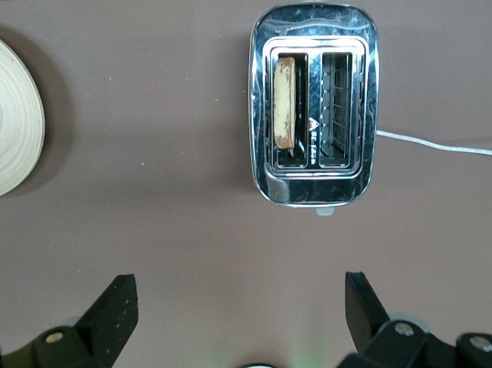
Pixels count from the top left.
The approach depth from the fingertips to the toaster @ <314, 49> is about 0.260 meters.
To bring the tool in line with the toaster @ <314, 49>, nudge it right.
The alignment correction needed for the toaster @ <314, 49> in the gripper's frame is 0.070 meters right and 0.147 meters up.
